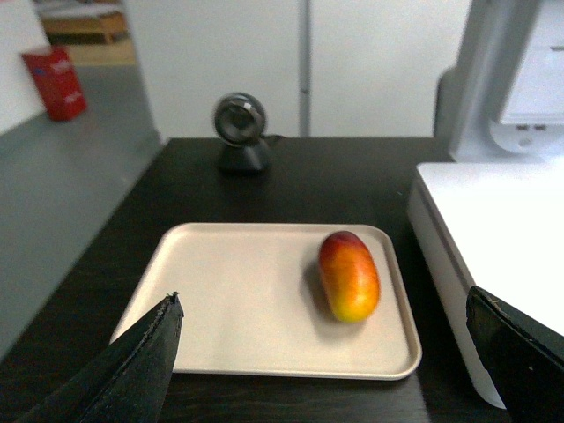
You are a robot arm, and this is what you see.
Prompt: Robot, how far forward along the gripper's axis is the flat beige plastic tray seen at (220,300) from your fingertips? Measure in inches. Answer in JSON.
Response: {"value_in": 8.8}

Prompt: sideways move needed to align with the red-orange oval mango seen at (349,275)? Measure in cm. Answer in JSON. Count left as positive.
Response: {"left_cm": -5.2}

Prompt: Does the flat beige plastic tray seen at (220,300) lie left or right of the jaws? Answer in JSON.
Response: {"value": "left"}

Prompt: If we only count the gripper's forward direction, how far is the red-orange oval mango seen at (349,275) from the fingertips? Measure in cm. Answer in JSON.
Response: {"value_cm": 20.5}

